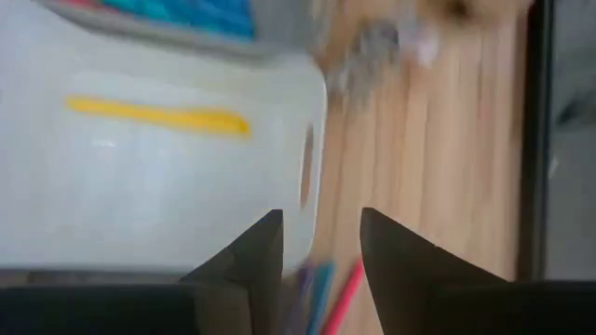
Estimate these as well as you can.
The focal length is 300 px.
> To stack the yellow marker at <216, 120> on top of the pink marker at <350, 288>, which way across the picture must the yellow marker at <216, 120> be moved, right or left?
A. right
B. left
A
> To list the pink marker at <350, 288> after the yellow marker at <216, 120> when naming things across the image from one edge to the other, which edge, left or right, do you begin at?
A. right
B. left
B
